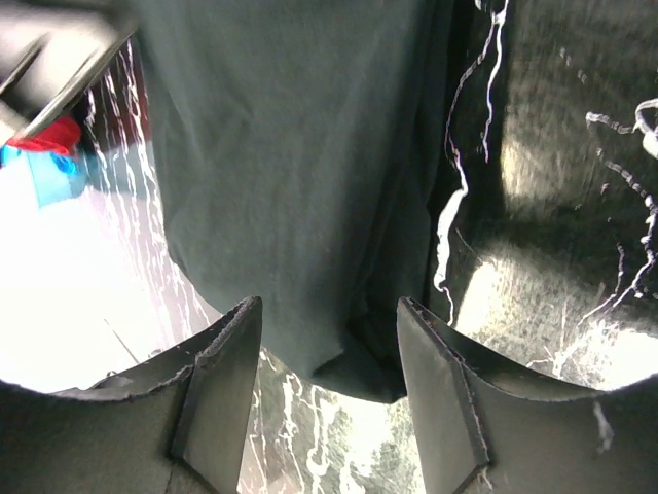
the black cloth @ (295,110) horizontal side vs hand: left
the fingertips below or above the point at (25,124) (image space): below
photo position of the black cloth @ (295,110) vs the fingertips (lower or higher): higher
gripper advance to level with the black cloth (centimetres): 8
